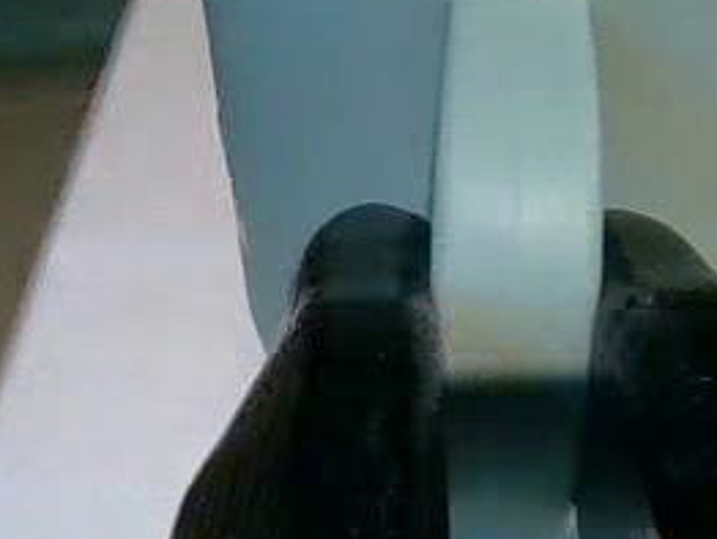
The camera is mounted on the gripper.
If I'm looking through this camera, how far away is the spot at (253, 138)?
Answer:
13.6 centimetres, roughly.
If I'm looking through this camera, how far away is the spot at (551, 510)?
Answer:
8.9 centimetres, roughly.
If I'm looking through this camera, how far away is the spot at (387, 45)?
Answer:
10.6 centimetres, roughly.
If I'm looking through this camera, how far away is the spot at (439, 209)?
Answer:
7.9 centimetres, roughly.
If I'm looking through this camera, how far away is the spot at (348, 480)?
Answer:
6.4 centimetres, roughly.
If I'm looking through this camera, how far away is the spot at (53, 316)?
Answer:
21.4 centimetres, roughly.
